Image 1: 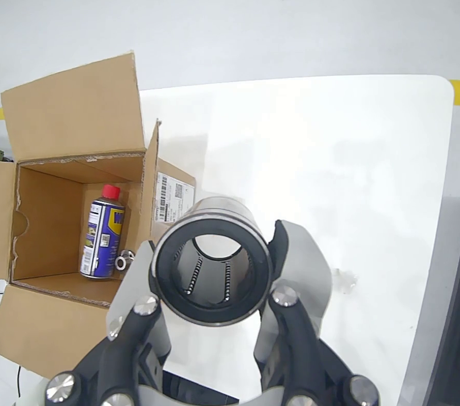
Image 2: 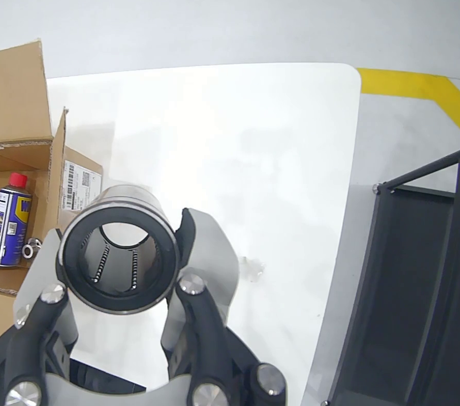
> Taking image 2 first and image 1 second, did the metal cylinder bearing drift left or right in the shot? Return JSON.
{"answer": "right"}
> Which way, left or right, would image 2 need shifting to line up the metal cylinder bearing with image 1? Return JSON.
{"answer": "right"}
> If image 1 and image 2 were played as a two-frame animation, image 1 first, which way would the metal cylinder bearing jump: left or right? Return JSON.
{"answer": "left"}
